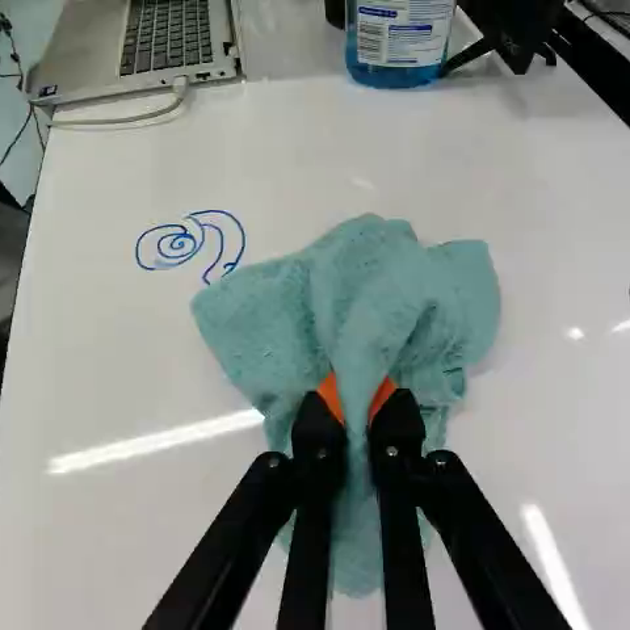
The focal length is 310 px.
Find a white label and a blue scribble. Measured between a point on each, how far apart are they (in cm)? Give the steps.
White label: at (403, 33), depth ≈ 30.1 cm
Blue scribble: at (167, 246), depth ≈ 25.3 cm
Gap across the image ≈ 29.7 cm
Depth gap = 30.1 − 25.3 = 4.8 cm
Distance = √(gap across the image² + depth gap²) = √(29.7² + 4.8²) = 30.1 cm
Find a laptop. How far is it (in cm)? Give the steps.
Pixel: (112, 46)
Opposite edges: (44, 54), (234, 36)
Size in pixels = √((234 − 44)² + (54 − 36)²) = 191 px
True size ≈ 21.4 cm
Depth = focal length × true size ÷ size in pixels = 310 × 21.4 ÷ 191 = 34.7 cm
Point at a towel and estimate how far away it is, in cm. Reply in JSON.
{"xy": [368, 305], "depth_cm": 16.9}
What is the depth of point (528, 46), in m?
0.28
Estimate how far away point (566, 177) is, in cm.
29.9
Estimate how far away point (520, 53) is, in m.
0.29
